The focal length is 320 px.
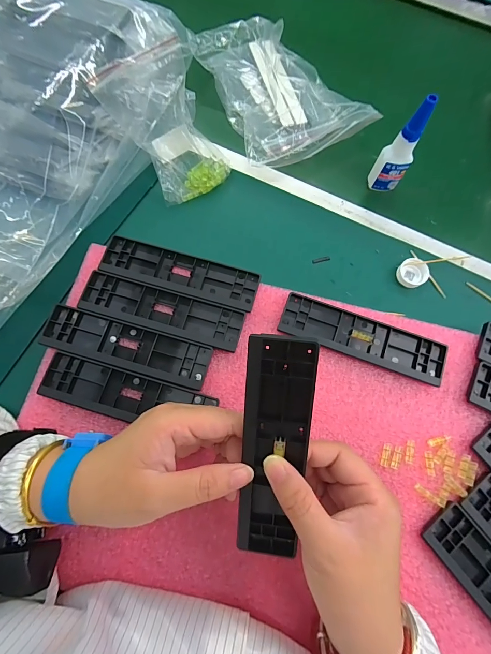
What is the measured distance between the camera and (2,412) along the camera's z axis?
11.24 inches

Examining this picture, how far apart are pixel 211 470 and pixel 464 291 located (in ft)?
1.080

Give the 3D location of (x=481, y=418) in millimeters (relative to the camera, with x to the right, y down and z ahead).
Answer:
(220, 85, 299)

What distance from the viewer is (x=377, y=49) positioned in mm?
547

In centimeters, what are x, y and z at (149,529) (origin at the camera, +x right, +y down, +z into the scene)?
(-8.0, 17.0, 26.9)

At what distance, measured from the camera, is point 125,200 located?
0.374 m

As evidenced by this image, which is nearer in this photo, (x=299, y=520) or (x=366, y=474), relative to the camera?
(x=299, y=520)

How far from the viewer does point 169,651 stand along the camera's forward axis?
208 mm

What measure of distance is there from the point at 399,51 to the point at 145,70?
471 mm

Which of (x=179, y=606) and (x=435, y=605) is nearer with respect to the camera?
(x=179, y=606)

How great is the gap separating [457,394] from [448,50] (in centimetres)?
56.3

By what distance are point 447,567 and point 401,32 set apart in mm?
747

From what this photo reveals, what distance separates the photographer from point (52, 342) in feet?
0.996

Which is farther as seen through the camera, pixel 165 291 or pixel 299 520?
pixel 165 291

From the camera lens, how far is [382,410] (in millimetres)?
301

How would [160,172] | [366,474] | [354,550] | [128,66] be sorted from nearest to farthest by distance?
[354,550] → [366,474] → [128,66] → [160,172]

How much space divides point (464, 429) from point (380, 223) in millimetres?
235

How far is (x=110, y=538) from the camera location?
266 millimetres

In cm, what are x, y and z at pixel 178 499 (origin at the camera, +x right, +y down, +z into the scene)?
(-4.0, 10.4, 19.4)

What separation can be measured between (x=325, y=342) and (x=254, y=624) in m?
0.225

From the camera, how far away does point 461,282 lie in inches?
13.97

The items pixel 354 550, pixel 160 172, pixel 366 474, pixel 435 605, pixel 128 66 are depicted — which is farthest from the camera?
pixel 160 172

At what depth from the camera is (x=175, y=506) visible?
0.194 m
